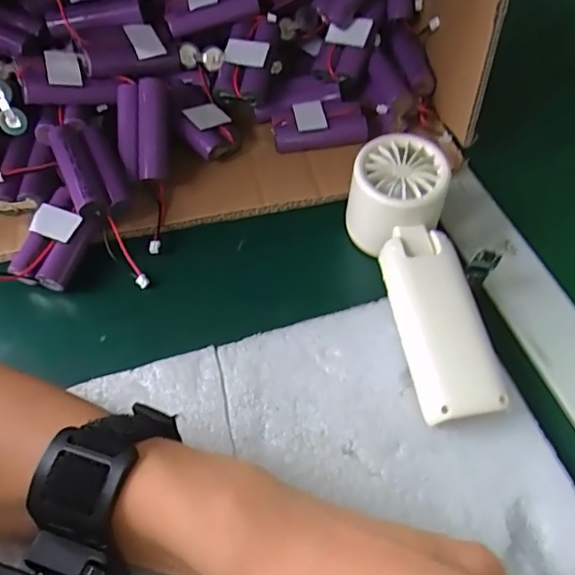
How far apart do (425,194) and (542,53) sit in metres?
0.567

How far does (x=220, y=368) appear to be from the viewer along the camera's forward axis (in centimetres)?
29.6

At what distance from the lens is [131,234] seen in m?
0.366

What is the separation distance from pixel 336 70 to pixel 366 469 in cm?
27.8

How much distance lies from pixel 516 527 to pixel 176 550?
151mm

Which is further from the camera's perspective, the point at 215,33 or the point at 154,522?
the point at 215,33

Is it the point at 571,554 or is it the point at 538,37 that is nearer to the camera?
the point at 571,554

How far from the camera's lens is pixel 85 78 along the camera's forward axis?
14.69 inches

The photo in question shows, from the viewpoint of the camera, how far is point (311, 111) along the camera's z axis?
0.397m

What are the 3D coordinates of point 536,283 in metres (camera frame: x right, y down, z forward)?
(0.148, -0.002, 0.330)

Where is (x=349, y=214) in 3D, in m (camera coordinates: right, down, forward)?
(0.038, -0.045, 0.343)

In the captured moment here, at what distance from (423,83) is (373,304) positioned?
0.181 m

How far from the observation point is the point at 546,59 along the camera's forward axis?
74.0 centimetres

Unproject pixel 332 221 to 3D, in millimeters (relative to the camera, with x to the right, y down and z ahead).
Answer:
(29, -43, 362)

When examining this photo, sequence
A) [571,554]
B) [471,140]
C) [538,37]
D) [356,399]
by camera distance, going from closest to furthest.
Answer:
[571,554], [356,399], [471,140], [538,37]

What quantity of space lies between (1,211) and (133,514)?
254mm

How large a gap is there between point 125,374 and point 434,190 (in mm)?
197

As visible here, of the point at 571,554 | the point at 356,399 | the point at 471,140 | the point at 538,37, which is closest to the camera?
the point at 571,554

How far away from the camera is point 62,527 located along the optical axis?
0.207 meters

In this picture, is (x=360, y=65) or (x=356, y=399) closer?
(x=356, y=399)

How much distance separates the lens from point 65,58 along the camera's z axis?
0.372m

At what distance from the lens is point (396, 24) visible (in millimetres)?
407

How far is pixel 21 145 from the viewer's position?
1.266 ft
